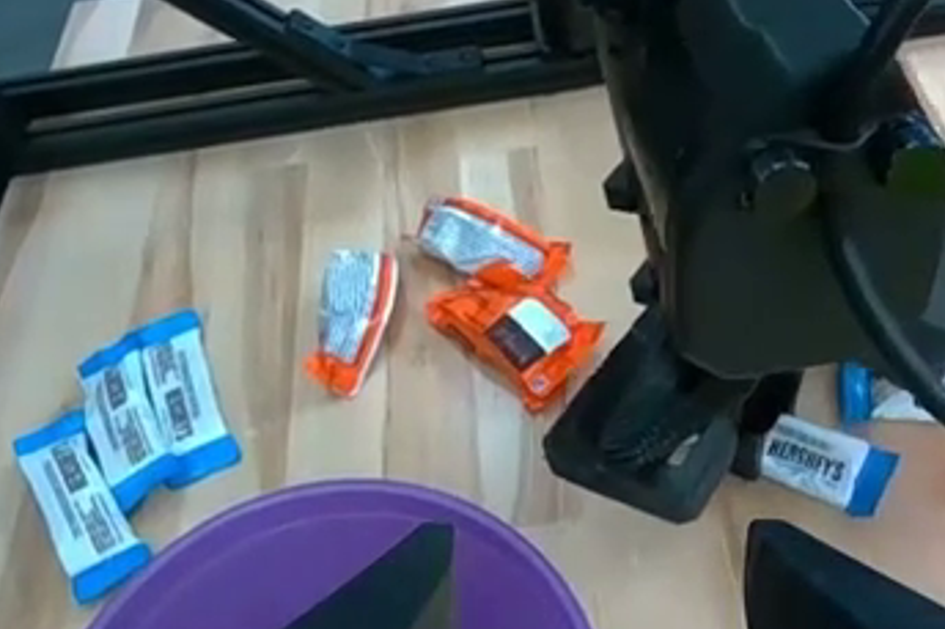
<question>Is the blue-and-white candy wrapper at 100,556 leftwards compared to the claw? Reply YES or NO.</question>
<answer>YES</answer>
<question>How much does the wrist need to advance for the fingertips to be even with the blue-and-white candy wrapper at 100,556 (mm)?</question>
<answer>229 mm</answer>
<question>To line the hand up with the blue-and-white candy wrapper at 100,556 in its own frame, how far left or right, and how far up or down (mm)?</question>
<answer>left 193 mm, down 127 mm</answer>
